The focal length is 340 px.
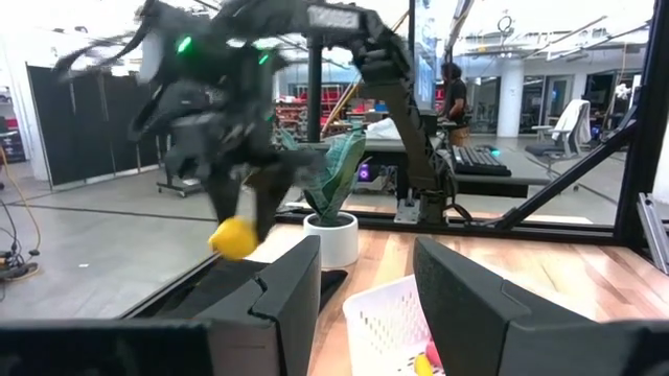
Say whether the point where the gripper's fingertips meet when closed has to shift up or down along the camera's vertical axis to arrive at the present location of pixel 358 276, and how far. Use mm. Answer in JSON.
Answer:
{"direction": "down", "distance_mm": 126}

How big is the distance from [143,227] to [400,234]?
3233 mm

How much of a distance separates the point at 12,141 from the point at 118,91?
1381 mm

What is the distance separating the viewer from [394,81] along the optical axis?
0.527 metres

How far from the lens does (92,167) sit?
4.622 meters

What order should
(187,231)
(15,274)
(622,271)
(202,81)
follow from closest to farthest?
(202,81), (622,271), (15,274), (187,231)

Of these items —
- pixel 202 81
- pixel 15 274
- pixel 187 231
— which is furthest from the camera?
pixel 187 231

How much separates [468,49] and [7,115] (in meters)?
5.927

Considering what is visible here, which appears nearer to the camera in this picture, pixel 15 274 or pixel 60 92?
pixel 15 274

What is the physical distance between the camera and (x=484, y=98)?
4541mm

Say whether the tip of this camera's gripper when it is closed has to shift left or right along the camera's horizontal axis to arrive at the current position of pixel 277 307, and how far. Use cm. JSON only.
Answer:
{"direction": "left", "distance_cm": 2.1}

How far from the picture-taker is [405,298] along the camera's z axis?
0.380m

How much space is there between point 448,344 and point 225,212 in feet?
1.061

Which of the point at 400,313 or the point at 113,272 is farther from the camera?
the point at 113,272

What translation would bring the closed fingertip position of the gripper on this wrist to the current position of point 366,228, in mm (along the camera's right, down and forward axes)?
(58, 67, 687)

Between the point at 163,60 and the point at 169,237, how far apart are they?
305.0 centimetres

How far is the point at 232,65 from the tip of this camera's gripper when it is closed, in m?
0.283

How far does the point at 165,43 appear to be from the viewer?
0.293 metres

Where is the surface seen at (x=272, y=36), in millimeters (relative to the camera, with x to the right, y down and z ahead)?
(-67, -161, 349)

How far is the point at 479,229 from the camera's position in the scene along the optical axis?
0.728m

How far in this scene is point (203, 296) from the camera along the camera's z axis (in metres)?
0.495

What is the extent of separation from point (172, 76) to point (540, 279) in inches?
23.39

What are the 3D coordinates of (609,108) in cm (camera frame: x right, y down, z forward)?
(354.6, -108.7, 435.5)

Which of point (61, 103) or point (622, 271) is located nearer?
point (622, 271)

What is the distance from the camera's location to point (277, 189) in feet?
1.163

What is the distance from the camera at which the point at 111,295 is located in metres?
2.106

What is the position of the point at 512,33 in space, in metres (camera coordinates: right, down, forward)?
(2.252, -2.028, 4.310)
